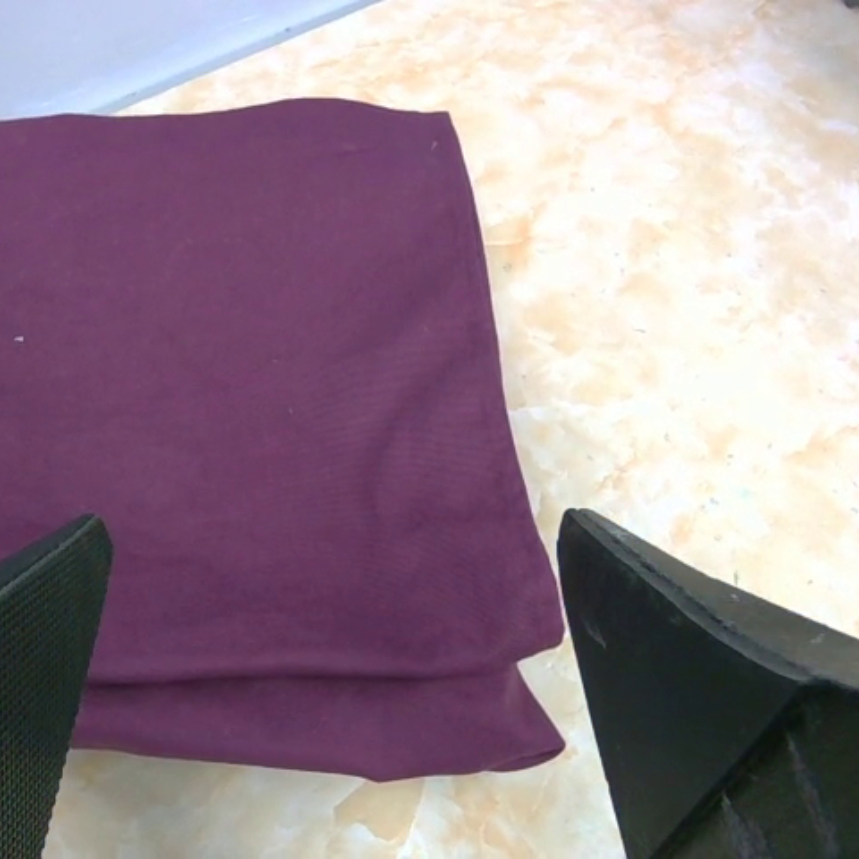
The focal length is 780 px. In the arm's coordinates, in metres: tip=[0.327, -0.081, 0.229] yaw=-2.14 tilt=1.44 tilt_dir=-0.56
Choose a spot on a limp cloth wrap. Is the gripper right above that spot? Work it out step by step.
Limp cloth wrap: at (101, 342)
Spot straight below the gripper: (359, 699)
Gap right in the picture ≈ -0.119 m
Gap up in the picture ≈ 0.165 m
Picture right, in the arm's axes = (cos(yaw), sin(yaw)) = (cos(-2.14), sin(-2.14)) = (-0.539, -0.842)
Picture up, in the arm's axes = (-sin(yaw), cos(yaw)) = (0.842, -0.539)
Move = gap right · picture right + gap up · picture up = -0.119 · (-0.539, -0.842) + 0.165 · (0.842, -0.539) = (0.203, 0.011) m
New position = tip + move = (0.327, -0.081) + (0.203, 0.011) = (0.530, -0.070) m
Length of the move = √(0.203² + 0.011²) = 0.203 m
Lined up (within 0.02 m)? 0.203 ≥ 0.02, so no
